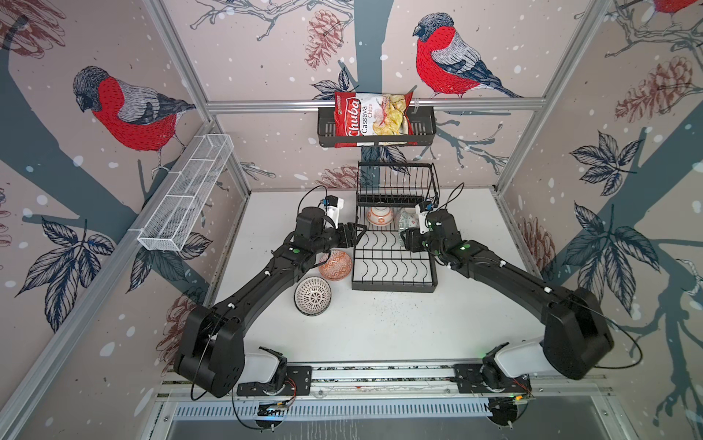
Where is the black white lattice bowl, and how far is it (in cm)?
(312, 295), 86.6 cm
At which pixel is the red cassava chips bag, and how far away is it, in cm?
(356, 114), 88.2 cm
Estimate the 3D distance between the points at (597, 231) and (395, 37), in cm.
82.1
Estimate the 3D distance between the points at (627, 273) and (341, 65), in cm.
99.6
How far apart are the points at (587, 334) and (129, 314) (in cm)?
96.2
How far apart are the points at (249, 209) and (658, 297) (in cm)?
132.1
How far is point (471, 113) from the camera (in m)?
1.000
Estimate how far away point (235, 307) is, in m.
0.458
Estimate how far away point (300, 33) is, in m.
0.802
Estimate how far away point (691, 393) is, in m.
0.557
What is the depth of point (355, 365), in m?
0.779
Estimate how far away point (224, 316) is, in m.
0.439
